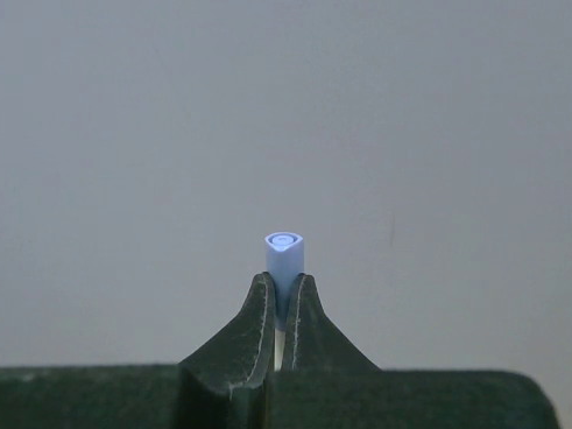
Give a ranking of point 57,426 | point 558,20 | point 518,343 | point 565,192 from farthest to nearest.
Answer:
point 518,343 → point 565,192 → point 558,20 → point 57,426

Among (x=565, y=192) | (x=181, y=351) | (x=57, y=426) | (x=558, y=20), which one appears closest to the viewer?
(x=57, y=426)

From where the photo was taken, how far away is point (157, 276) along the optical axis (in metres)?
0.395

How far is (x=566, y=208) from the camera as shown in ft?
0.944

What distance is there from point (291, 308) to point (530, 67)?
22.8 cm

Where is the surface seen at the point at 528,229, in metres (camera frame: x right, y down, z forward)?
(0.164, 0.010, 0.300)

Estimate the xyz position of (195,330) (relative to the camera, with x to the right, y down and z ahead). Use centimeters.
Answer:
(-8.2, 10.5, 41.4)

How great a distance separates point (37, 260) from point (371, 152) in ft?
1.031

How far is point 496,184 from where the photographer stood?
292 millimetres

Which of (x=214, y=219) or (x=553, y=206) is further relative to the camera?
(x=214, y=219)

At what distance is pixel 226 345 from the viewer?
0.090 m

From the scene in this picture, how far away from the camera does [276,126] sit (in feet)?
1.014

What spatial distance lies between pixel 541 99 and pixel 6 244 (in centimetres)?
44.1

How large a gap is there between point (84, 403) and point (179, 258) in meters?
0.355

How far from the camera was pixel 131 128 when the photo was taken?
336 mm

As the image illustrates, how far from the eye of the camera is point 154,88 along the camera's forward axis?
0.317 meters

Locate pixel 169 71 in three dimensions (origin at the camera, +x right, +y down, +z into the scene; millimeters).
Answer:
(-77, -95, 309)

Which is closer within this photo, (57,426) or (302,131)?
(57,426)

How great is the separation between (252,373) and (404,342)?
0.320 meters

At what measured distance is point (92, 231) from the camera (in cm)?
38.7

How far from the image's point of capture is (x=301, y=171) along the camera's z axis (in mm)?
320

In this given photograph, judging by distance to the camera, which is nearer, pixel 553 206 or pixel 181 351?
pixel 553 206
